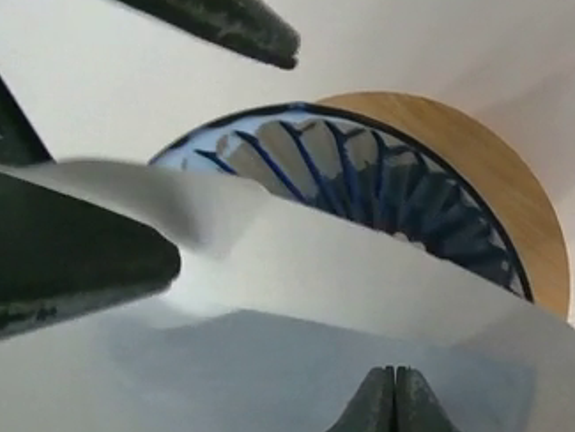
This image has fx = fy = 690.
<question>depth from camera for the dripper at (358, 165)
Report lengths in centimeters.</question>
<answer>~14.3 cm.</answer>
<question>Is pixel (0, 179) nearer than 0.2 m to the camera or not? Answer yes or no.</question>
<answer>Yes.</answer>
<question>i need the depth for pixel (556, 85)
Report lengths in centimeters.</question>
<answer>~32.1 cm.</answer>
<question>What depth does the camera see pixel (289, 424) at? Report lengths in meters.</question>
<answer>~0.156 m.</answer>
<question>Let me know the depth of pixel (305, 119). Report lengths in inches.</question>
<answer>~5.3 in.</answer>
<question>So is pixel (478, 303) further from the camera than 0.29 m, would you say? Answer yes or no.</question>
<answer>No.</answer>
